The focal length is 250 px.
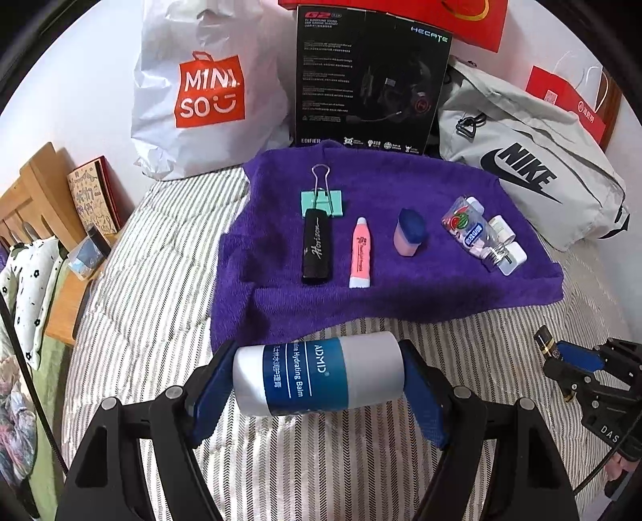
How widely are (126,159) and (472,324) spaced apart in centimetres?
70.5

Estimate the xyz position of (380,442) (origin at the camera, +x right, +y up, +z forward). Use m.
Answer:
(0.042, -0.111, 0.136)

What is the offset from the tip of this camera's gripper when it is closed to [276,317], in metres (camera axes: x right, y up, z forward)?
(-0.028, 0.008, 0.038)

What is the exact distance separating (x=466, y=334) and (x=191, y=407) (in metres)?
0.207

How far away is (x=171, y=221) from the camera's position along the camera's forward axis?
0.835 feet

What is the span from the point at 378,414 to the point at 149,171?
0.407 m

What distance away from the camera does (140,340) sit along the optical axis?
0.170 meters

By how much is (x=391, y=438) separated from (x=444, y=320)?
0.346 ft

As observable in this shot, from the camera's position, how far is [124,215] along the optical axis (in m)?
0.525

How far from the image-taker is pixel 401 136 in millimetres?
322

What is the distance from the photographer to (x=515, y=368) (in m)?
0.161

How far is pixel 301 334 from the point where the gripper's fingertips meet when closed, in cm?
5.1

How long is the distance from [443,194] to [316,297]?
0.810 ft

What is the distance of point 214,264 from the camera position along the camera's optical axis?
0.717ft

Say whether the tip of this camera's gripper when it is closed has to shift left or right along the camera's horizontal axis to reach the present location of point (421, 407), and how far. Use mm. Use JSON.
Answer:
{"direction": "right", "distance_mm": 39}

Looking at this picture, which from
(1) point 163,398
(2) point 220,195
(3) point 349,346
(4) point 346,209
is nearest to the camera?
(1) point 163,398

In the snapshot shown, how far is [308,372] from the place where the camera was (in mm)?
95

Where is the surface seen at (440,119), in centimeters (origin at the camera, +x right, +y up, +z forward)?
(20.0, 25.9, 30.4)

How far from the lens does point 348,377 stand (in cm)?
9.4

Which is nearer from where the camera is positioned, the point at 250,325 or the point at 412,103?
the point at 250,325

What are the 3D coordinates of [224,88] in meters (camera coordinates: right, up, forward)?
(-0.100, 0.204, 0.192)

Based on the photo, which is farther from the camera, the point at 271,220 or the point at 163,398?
the point at 271,220

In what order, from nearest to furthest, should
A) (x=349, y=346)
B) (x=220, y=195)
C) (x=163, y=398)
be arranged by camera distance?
1. (x=163, y=398)
2. (x=349, y=346)
3. (x=220, y=195)

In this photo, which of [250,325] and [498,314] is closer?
[250,325]

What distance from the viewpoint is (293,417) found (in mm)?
148

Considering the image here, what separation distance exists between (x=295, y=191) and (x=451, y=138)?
0.273 metres

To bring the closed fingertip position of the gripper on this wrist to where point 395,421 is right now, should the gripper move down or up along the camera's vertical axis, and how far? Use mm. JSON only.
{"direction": "down", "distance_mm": 65}
